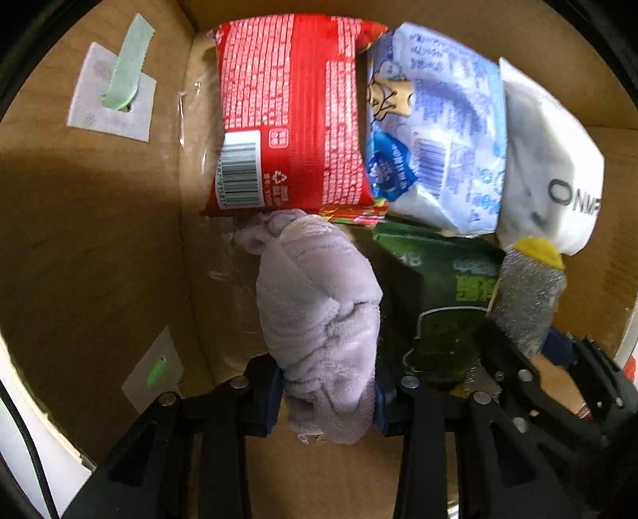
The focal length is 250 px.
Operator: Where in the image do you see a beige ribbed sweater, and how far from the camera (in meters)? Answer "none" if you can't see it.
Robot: none
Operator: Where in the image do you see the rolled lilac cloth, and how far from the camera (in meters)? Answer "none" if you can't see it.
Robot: (x=319, y=315), 0.082 m
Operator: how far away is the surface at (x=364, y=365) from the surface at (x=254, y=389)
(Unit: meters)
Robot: 0.040
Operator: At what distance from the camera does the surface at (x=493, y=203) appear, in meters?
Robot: 0.102
